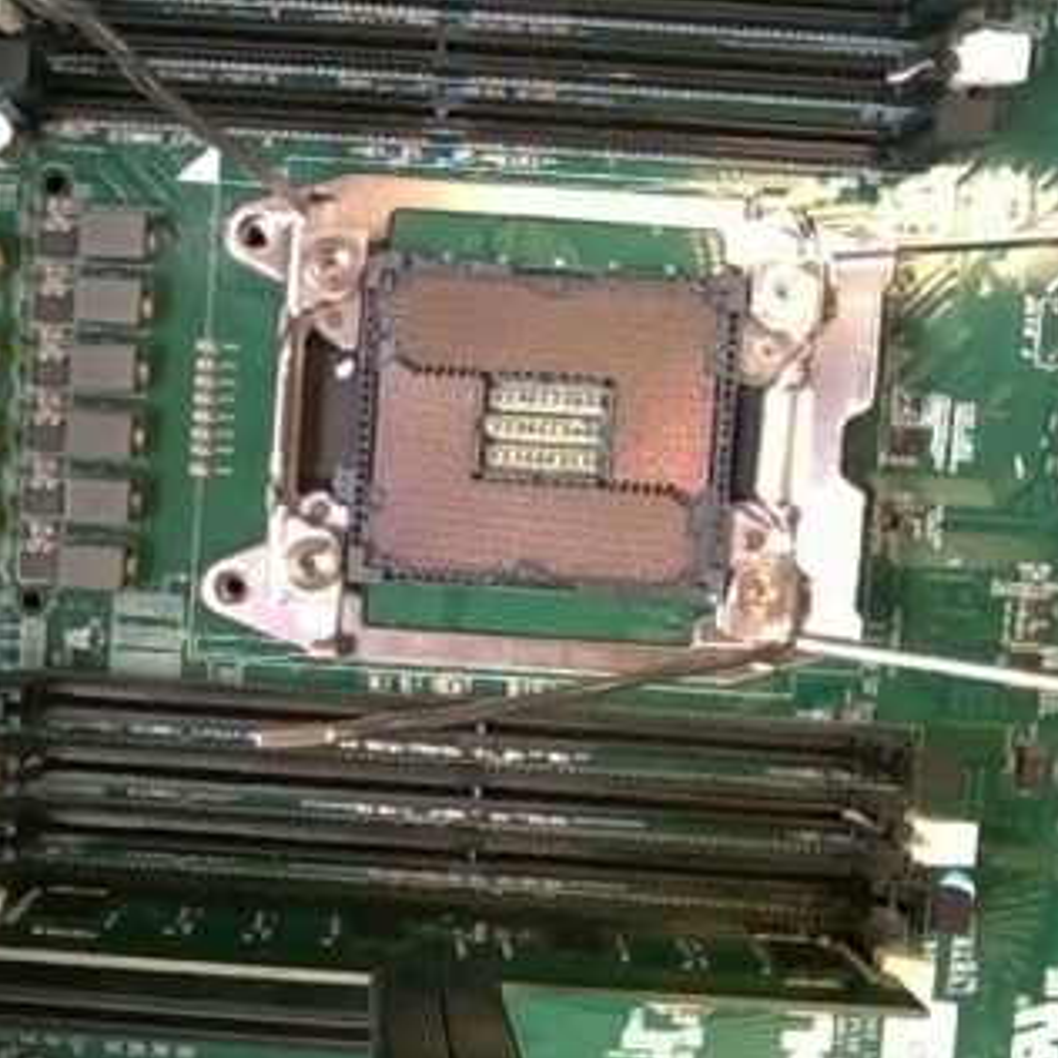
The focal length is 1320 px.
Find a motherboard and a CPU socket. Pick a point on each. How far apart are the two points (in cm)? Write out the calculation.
Motherboard: at (828, 313), depth ≈ 20.2 cm
CPU socket: at (577, 430), depth ≈ 20.8 cm
Offset across the image ≈ 4.1 cm
Depth offset = 20.8 - 20.2 = 0.6 cm
Distance = sqrt(offset across the image^2 + depth offset^2) = sqrt(4.1^2 + 0.6^2) = 4.1 cm
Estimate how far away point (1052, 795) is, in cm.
21.0
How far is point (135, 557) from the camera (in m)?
0.211
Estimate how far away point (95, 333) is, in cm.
20.9
